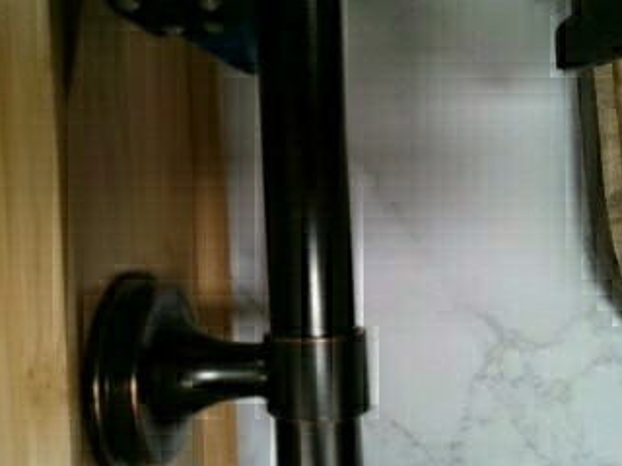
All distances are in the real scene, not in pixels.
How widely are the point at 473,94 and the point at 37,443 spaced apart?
185 millimetres

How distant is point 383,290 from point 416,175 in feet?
0.150

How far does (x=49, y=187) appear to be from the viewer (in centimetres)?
10.6

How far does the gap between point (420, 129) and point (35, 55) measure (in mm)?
153

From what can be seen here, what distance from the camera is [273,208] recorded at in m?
0.145

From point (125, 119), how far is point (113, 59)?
0.048 ft

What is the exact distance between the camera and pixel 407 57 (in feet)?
0.751

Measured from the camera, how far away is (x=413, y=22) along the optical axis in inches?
9.00

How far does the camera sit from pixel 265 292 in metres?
0.234

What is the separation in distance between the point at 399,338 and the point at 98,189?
0.139 metres

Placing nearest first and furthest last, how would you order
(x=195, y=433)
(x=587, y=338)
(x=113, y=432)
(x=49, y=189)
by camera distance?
(x=49, y=189), (x=113, y=432), (x=195, y=433), (x=587, y=338)

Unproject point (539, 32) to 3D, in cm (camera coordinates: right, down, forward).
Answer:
(8.3, -7.3, 22.2)

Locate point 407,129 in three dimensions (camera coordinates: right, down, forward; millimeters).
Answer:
(37, -40, 229)

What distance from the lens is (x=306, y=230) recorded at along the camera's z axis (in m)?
0.142

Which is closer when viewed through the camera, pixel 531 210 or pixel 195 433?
pixel 195 433

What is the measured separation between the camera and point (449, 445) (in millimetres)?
229

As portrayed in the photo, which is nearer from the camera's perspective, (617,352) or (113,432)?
(113,432)

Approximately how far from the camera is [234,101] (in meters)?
0.235

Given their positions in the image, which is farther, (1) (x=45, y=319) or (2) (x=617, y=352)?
(2) (x=617, y=352)

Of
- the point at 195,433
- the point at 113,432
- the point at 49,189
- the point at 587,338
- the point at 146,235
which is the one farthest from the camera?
the point at 587,338

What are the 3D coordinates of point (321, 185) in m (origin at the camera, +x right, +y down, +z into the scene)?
(0.003, -0.011, 0.142)

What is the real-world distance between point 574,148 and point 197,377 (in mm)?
160

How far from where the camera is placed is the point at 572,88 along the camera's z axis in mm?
220
